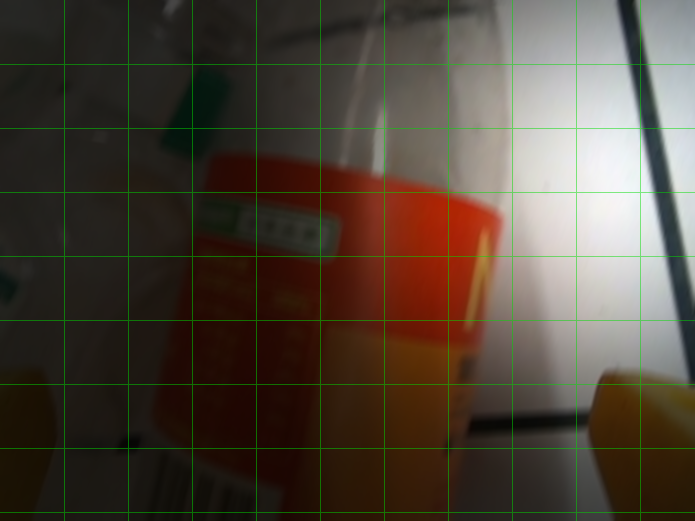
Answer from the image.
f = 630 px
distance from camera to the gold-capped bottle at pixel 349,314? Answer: 9.2 cm.
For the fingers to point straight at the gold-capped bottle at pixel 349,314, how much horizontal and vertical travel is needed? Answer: Right: 0.4 cm and up: 1.3 cm.
